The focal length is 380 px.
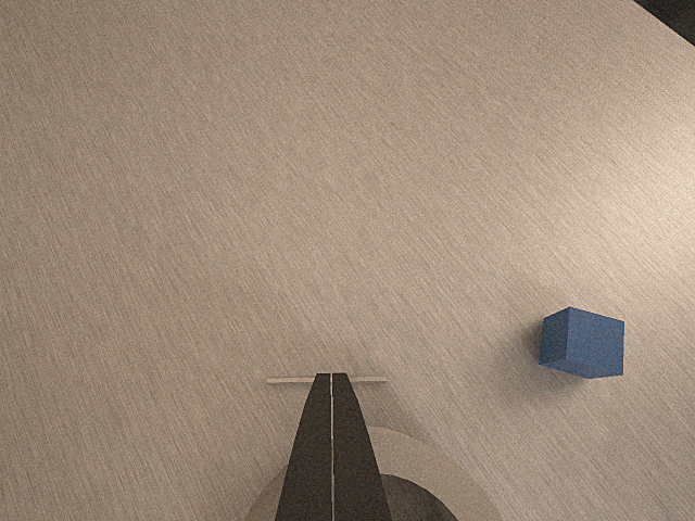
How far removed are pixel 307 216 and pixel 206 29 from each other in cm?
17.9

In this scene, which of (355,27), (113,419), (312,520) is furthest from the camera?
(355,27)

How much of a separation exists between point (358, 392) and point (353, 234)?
90mm

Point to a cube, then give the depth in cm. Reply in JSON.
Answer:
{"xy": [582, 343], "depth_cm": 18.0}

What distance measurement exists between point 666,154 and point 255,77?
0.286 metres

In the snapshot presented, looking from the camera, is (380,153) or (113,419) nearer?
(113,419)

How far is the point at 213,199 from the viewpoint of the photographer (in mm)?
236

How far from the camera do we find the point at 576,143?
10.03 inches

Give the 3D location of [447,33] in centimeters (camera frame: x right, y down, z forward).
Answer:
(7.7, -17.5, 29.1)

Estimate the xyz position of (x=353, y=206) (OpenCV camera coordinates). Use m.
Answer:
(0.004, -0.033, 0.235)

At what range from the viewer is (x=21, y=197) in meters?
0.234

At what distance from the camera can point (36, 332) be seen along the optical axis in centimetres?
20.5

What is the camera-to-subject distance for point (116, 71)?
272mm

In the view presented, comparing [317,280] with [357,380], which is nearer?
[357,380]

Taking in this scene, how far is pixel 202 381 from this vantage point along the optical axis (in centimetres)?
19.7

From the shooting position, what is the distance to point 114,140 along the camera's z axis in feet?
0.821

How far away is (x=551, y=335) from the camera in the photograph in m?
0.197

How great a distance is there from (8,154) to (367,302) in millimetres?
251
